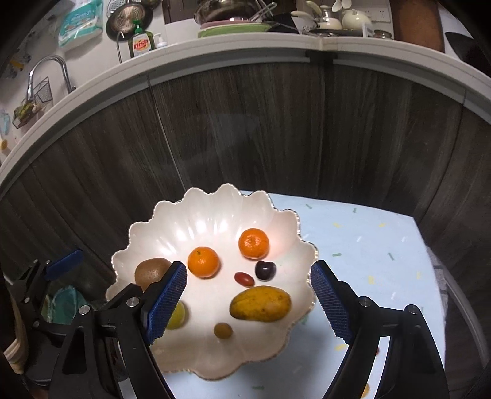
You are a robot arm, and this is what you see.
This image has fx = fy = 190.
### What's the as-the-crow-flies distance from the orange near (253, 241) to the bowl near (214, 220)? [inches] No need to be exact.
about 4 inches

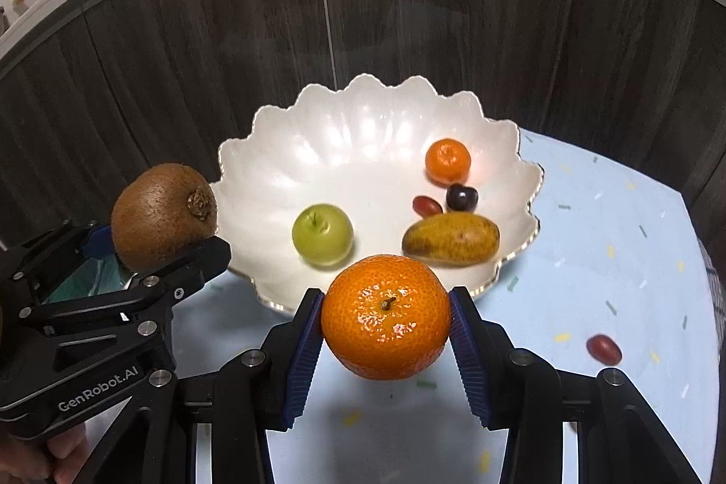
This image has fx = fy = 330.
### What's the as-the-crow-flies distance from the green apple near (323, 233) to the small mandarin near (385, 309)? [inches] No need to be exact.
about 6 inches

